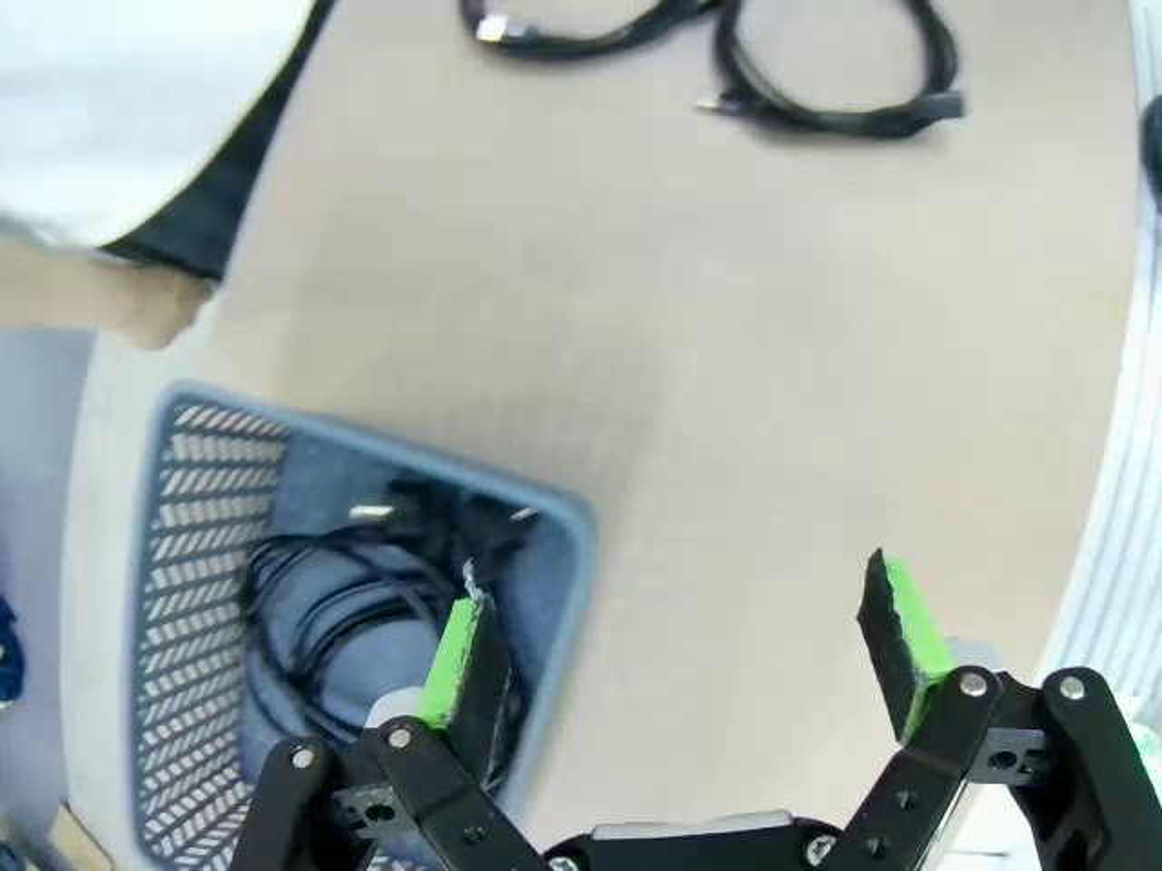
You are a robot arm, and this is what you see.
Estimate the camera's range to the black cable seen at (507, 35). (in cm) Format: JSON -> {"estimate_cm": 35.5}
